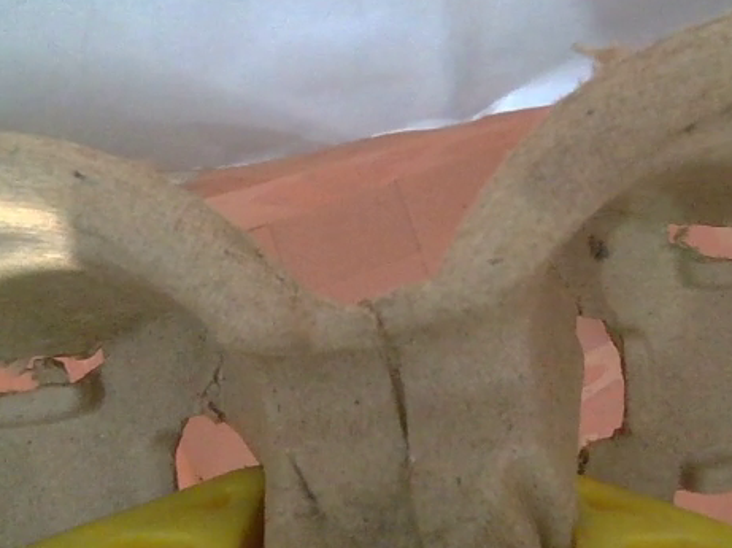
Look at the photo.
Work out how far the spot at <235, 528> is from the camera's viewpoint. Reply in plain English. From the lens, the spot at <235, 528> is about 7.4 cm away.
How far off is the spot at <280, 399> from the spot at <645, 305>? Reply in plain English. A straight line from the spot at <645, 305> to the spot at <280, 399> would be 4.8 cm long.
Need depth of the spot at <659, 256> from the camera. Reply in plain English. The distance from the camera to the spot at <659, 256> is 7.7 cm.
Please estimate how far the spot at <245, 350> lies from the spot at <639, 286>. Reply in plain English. The spot at <245, 350> and the spot at <639, 286> are 5.0 cm apart.
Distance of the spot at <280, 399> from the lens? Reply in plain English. The camera is separated from the spot at <280, 399> by 6.3 cm.
